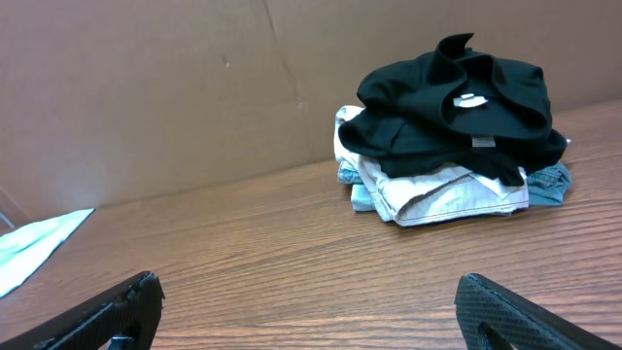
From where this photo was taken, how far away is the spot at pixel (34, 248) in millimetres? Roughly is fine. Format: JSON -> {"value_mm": 662}
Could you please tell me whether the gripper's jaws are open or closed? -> The gripper's jaws are open.
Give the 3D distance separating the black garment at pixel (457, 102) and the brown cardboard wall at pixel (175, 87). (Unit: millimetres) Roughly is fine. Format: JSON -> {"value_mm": 495}
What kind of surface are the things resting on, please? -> A brown wood-grain surface
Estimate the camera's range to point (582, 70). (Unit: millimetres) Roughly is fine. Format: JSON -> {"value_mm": 525}
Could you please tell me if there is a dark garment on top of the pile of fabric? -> Yes, a dark garment is on top of the pile.
